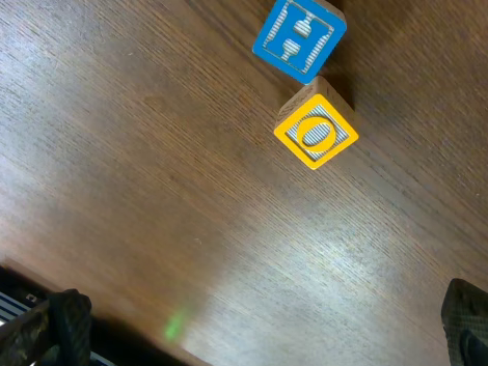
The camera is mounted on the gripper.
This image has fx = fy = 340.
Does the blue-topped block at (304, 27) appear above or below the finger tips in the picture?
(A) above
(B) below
A
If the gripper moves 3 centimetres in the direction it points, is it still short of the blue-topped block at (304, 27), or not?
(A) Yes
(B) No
A
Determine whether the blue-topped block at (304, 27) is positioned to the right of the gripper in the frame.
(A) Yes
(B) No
A
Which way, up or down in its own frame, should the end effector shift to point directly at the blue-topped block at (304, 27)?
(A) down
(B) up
B
